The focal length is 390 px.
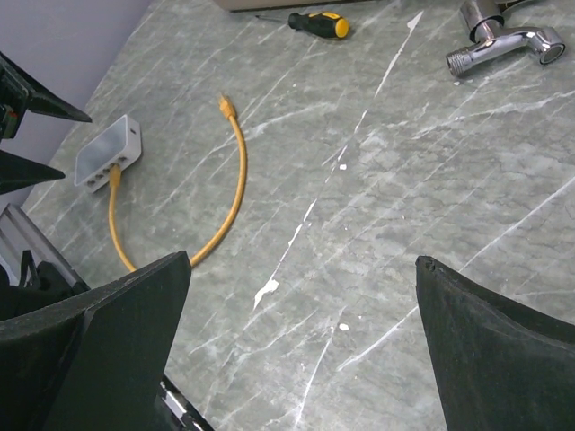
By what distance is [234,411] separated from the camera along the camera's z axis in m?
0.33

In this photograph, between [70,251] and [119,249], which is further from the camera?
[70,251]

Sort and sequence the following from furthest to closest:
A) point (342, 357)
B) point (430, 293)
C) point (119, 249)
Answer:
1. point (119, 249)
2. point (342, 357)
3. point (430, 293)

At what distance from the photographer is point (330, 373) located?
0.30 meters

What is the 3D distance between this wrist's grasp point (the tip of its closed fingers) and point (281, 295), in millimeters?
203

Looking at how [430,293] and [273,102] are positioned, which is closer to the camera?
[430,293]

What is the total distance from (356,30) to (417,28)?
6.8 cm

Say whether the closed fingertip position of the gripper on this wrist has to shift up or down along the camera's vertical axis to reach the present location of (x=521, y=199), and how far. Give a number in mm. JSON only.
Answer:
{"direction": "up", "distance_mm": 29}

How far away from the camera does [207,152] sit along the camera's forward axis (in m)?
0.47

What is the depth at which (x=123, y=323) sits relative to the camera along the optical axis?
0.10 meters

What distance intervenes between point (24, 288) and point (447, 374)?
0.47 meters

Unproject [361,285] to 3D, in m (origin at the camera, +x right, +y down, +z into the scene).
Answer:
(0.060, 0.056, 0.310)

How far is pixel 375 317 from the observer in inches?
11.60

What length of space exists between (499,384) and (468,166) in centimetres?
25.0

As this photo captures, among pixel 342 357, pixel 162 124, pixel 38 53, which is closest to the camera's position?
pixel 342 357

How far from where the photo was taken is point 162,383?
381 mm

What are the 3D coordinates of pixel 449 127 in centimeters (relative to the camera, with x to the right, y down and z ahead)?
(13.6, -7.4, 31.6)

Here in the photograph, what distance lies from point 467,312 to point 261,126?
367 mm

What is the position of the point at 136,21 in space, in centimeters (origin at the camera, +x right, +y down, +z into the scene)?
(-26.3, -33.8, 69.3)

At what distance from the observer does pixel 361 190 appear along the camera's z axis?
1.113 feet

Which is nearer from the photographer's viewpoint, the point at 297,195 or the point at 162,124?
the point at 297,195

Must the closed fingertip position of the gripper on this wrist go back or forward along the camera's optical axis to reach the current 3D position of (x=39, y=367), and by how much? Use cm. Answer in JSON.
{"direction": "back", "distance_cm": 7.6}

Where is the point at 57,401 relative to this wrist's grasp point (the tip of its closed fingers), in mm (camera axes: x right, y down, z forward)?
(-49, 18, -71)

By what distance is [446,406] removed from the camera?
11.2cm

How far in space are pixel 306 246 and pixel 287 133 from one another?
130 millimetres

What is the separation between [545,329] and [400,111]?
300mm

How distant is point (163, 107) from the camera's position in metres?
0.54
